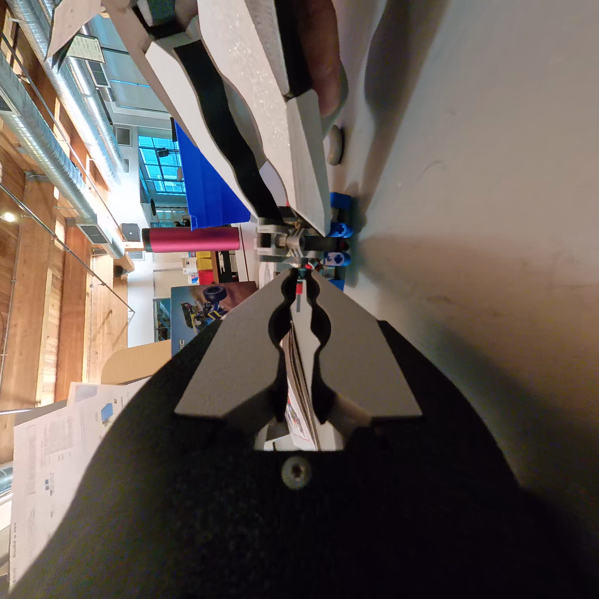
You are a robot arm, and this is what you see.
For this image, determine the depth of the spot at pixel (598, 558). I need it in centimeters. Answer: Depth: 6.1 cm.
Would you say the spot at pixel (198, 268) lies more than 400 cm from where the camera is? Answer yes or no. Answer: No.
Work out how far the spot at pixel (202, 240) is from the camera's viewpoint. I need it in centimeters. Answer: 61.3 cm or so.
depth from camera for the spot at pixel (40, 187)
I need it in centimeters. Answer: Estimated at 413.3 cm.
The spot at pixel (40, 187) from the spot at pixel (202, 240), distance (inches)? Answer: Approximately 221.0 in.
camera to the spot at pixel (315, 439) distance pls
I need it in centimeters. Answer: Approximately 23.9 cm.
